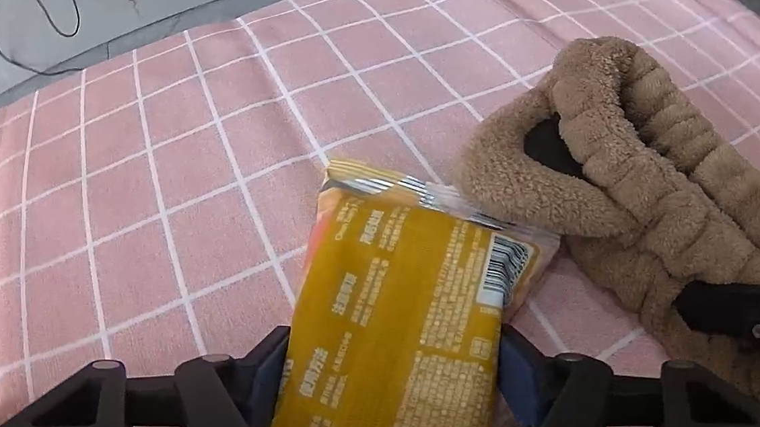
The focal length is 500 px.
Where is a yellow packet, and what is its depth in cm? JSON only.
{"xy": [402, 340], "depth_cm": 12.8}
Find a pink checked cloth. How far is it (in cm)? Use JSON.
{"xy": [159, 171], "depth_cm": 22.2}
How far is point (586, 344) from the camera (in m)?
0.169
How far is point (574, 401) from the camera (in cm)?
8.3
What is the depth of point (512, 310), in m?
0.153
